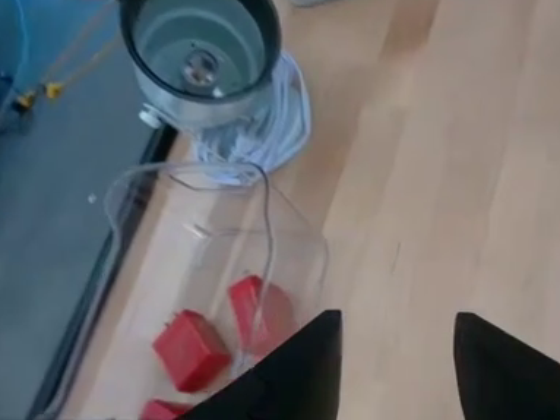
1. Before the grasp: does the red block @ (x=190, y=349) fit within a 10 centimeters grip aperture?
yep
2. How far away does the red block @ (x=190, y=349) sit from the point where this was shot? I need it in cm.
39.5
